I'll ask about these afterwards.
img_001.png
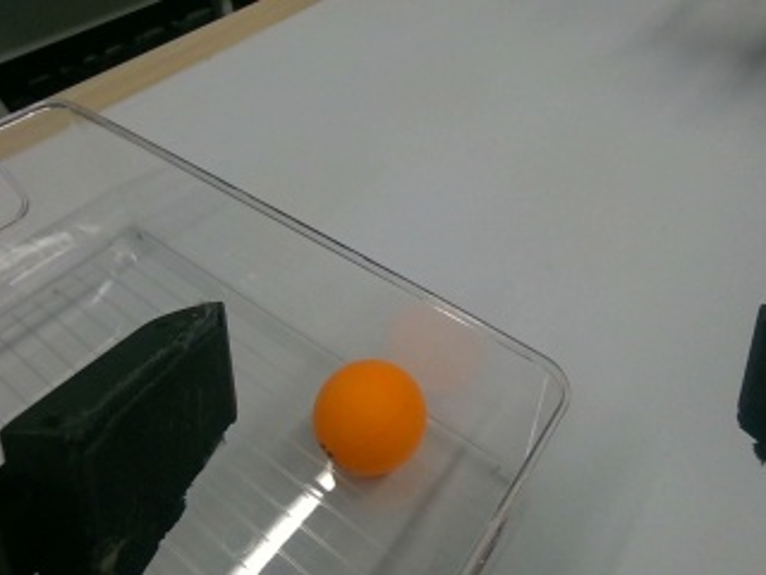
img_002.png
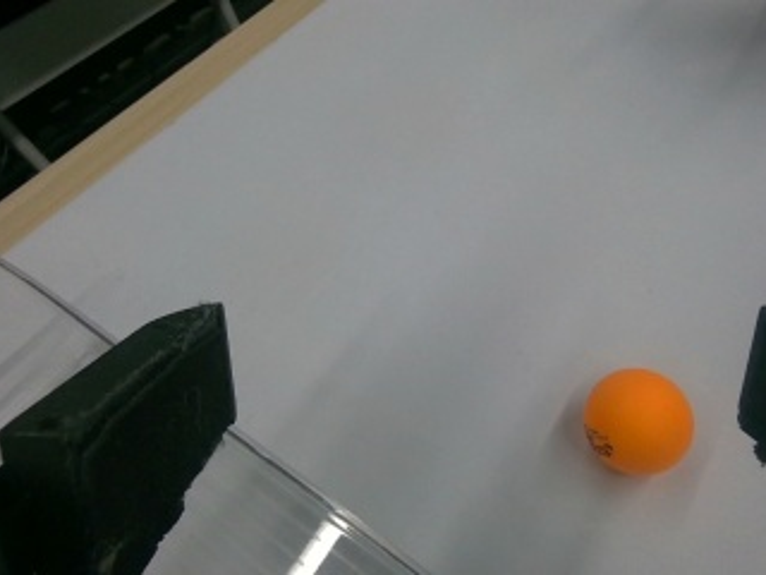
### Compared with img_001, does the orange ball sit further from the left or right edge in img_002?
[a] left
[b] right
[a]

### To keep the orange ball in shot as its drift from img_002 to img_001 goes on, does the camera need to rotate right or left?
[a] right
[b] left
[b]

